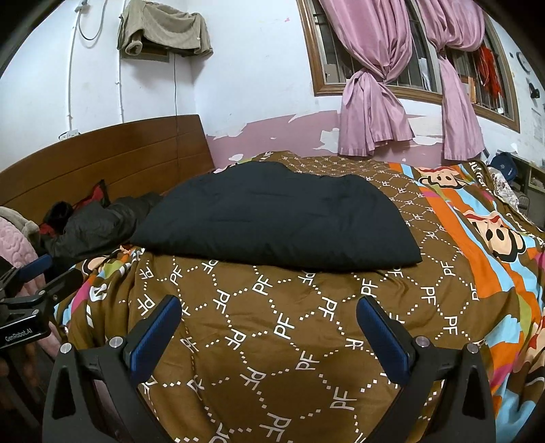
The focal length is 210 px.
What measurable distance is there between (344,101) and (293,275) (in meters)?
1.19

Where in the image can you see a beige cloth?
[163, 30]

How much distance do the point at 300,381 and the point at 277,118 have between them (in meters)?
1.44

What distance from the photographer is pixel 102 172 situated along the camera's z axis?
695 millimetres

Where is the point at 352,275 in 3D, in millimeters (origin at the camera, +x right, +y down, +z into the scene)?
(135, 62, 317)

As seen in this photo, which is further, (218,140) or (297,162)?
(218,140)

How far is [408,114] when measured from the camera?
927 mm

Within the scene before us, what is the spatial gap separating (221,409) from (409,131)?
1462 mm

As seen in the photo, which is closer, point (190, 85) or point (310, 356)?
point (310, 356)

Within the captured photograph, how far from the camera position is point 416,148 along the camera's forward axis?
101.9 centimetres

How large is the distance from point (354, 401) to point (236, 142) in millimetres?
1586

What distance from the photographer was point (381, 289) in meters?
0.28

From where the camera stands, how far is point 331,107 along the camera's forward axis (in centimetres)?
110.9

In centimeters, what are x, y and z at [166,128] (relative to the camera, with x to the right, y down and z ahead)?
(-63.0, -66.5, 104.6)

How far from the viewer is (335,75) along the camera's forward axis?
103.1 centimetres

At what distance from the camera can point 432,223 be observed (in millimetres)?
376

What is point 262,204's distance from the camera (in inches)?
13.39

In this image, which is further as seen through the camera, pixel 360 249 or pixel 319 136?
pixel 319 136
